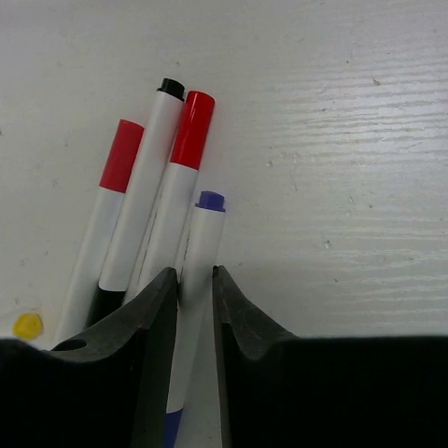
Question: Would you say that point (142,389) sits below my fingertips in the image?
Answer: yes

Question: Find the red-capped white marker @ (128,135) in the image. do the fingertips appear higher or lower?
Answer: lower

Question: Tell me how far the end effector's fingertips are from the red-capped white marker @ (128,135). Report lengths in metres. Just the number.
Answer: 0.064

